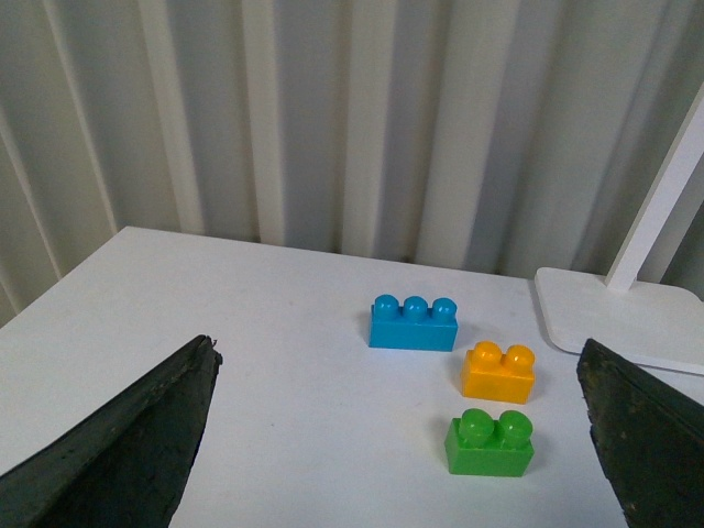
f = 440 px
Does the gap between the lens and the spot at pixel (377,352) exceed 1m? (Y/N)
N
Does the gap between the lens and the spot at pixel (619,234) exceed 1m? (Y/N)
N
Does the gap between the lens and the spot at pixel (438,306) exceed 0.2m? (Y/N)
Y
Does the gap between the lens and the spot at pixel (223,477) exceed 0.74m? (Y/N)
N
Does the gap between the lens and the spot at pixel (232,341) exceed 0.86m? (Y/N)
N
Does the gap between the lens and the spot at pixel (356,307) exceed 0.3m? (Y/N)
Y
